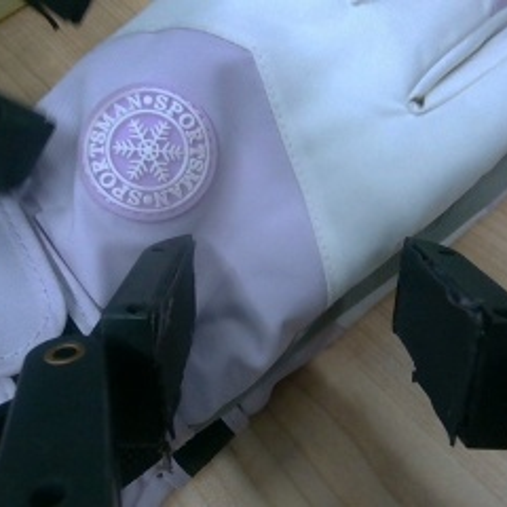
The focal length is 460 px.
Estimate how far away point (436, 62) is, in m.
0.092
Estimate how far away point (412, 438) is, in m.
0.131
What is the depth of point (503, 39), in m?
0.096
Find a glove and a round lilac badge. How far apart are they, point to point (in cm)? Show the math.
Glove: pixel (279, 129), depth ≈ 8.9 cm
Round lilac badge: pixel (151, 153), depth ≈ 8.3 cm
Offset across the image ≈ 2.4 cm
Depth offset = 8.9 - 8.3 = 0.6 cm
Total distance = √(offset across the image² + depth offset²) = √(2.4² + 0.6²) = 2.5 cm
